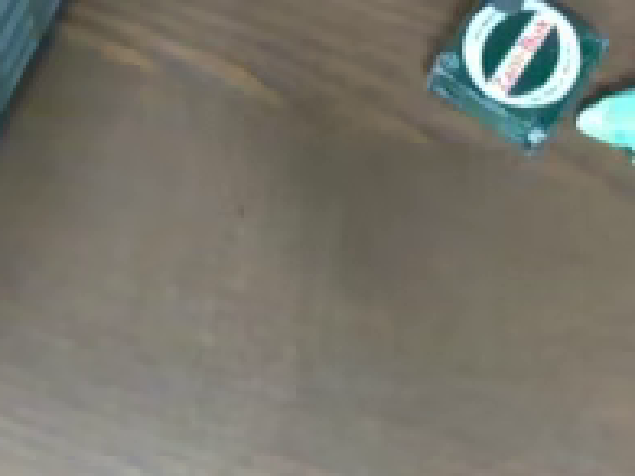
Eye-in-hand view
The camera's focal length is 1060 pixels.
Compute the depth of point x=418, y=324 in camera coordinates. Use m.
0.480
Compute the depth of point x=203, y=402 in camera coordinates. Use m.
0.467
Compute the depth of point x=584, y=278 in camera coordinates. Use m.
0.490
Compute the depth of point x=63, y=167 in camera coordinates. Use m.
0.486
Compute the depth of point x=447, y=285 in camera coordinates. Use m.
0.485
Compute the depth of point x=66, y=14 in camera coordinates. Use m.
0.502
